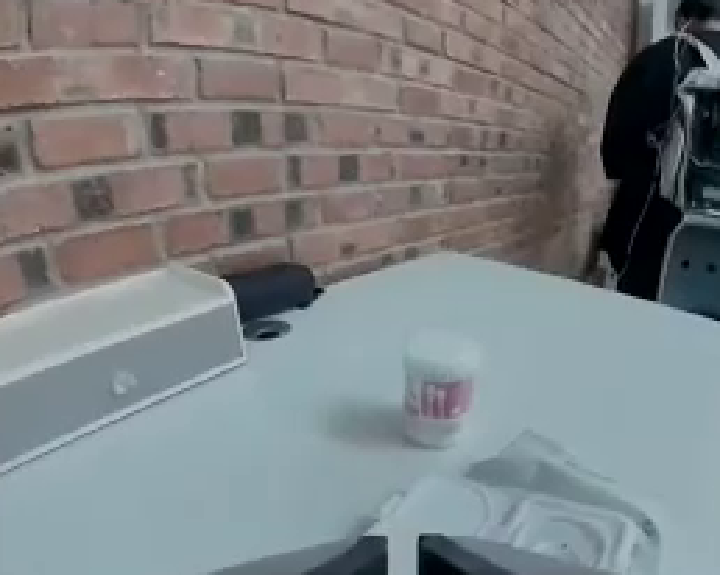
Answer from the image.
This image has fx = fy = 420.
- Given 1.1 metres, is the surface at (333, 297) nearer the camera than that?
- yep
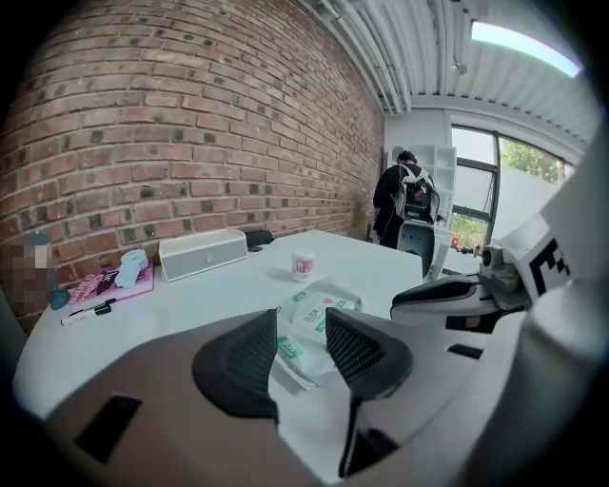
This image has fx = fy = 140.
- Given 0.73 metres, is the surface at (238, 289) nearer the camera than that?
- yep
